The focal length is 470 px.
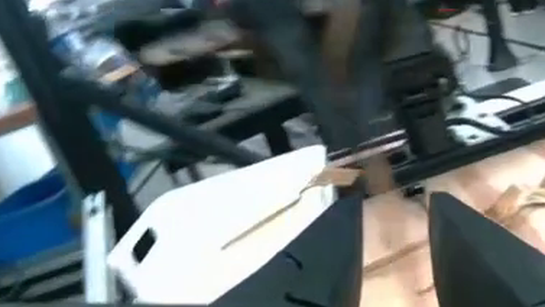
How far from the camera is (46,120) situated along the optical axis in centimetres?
51.4

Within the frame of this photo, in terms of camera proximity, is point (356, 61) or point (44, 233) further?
point (44, 233)

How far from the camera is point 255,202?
51.0 centimetres

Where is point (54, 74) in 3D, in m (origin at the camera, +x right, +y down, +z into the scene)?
(-0.211, -0.078, 0.498)

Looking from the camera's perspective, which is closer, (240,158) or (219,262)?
(219,262)

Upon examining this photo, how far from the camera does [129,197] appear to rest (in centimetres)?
54.9

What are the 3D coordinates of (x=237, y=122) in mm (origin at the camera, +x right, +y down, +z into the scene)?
(-61, -59, 902)

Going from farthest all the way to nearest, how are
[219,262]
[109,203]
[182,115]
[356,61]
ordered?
[182,115] → [109,203] → [219,262] → [356,61]

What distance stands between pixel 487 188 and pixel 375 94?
0.31 metres

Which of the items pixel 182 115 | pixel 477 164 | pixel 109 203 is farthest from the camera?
pixel 182 115

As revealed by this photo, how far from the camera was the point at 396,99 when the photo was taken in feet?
1.60

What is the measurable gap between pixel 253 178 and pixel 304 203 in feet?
0.36

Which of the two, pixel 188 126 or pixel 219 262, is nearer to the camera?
pixel 219 262

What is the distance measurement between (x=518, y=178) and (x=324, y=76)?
336mm

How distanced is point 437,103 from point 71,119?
1.247ft

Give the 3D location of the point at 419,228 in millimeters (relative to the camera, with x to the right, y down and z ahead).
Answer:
(137, 69, 425)

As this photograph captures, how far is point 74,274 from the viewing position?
608 millimetres

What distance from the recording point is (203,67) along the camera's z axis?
24.5 centimetres

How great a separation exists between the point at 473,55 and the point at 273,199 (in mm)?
3663

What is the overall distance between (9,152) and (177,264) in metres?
3.61

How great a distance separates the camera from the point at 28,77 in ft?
1.63

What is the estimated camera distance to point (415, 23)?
0.44 meters

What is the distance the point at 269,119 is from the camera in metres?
0.92
